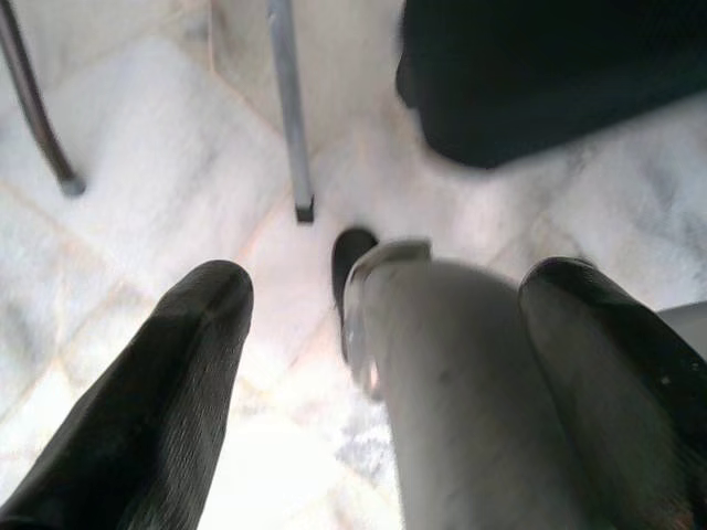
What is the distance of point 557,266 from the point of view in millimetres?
96

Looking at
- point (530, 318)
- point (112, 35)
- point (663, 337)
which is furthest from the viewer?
point (112, 35)

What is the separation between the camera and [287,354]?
60.3 centimetres

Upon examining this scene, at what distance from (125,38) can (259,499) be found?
64.6 cm

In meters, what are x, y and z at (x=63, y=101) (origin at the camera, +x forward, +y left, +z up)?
(0.559, 0.373, 0.212)

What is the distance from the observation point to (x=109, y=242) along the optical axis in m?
0.576

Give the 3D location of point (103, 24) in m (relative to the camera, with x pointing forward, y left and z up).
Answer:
(0.555, 0.320, 0.307)

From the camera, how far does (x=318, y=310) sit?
59.7 centimetres

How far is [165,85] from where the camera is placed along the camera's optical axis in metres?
0.562

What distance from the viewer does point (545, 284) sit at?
9.4cm

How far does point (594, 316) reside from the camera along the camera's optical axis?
0.077 m

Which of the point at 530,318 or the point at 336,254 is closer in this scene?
the point at 530,318

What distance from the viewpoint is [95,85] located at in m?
0.559

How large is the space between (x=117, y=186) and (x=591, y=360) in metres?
0.616

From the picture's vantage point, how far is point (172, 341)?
2.60 inches

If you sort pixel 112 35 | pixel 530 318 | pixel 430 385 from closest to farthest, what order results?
pixel 530 318 → pixel 430 385 → pixel 112 35

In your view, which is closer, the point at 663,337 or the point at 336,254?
the point at 663,337

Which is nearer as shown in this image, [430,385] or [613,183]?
[430,385]

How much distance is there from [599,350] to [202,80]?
0.599m

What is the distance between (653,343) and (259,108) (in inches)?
22.40

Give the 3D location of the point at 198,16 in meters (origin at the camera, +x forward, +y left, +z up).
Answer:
(0.558, 0.200, 0.320)

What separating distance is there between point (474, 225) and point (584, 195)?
16.0 centimetres

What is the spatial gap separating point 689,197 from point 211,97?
2.180ft
